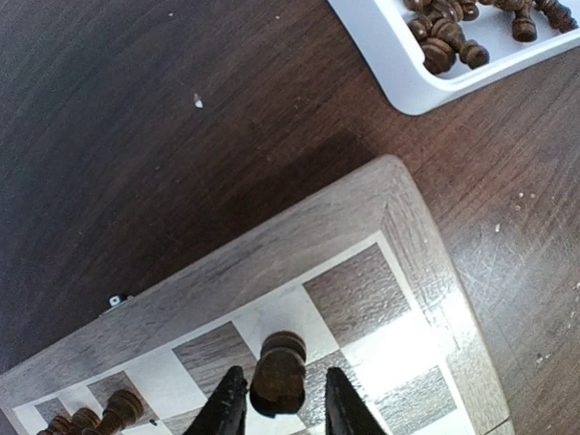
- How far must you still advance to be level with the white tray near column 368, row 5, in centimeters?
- 5.4 cm
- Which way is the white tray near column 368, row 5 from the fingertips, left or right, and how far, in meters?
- 0.028 m right
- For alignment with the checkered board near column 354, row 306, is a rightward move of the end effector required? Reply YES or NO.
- YES
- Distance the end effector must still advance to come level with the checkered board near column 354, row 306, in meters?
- 0.026 m
